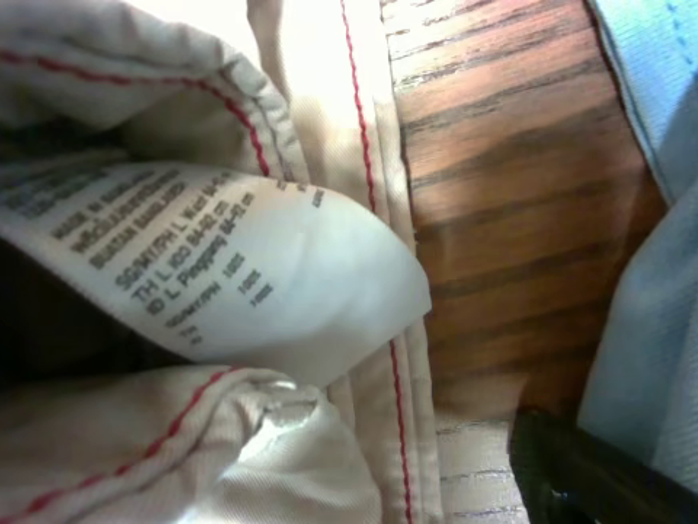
Input: If the camera rolled a full turn around its lens axis, which side of the image would the white label located at (x=237, y=262) be on, right or left?
Output: Left.
Input: To find the white label located at (x=237, y=262) in a copy of this photo rotated 180 degrees, should you look on the left or right?
Output: Right.
